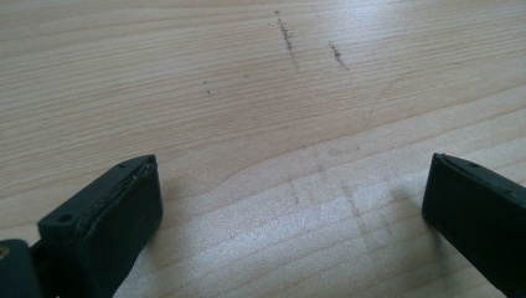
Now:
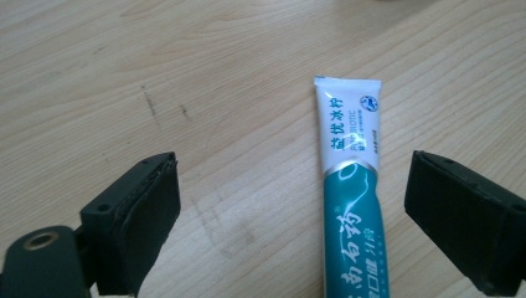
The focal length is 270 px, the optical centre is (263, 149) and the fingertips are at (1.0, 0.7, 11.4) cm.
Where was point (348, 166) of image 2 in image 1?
out of view
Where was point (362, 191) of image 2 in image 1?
out of view
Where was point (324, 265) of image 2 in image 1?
out of view
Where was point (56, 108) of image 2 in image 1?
[149, 12]
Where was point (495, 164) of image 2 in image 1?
out of view
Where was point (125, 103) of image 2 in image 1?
[249, 26]
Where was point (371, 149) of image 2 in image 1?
out of view
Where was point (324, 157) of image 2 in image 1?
out of view
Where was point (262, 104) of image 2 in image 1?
[461, 73]
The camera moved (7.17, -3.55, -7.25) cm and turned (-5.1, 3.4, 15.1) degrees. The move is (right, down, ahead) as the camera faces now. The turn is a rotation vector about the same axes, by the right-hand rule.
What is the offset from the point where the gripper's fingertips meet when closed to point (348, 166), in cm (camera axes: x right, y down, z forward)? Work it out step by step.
Match in image 1: out of view, so can't triangulate
Depth ≈ 15.8 cm
Right of the camera = (x - centre x) * depth / focal length = (348 - 263) * 15.8 / 270 = 5.0 cm
Down from the camera = (y - centre y) * depth / focal length = (166 - 149) * 15.8 / 270 = 1.0 cm
Offset = (right, down, depth) - fingertips = (5.0, 1.0, 15.8) - (1.0, 0.7, 11.4) = (4.0, 0.3, 4.4) cm
Between the fingers? no
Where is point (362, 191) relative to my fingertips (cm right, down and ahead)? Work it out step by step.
Match in image 1: out of view, so can't triangulate
Depth ≈ 15.0 cm
Right of the camera = (x - centre x) * depth / focal length = (362 - 263) * 15.0 / 270 = 5.5 cm
Down from the camera = (y - centre y) * depth / focal length = (191 - 149) * 15.0 / 270 = 2.3 cm
Offset = (right, down, depth) - fingertips = (5.5, 2.3, 15.0) - (1.0, 0.7, 11.4) = (4.5, 1.6, 3.6) cm
Between the fingers? no
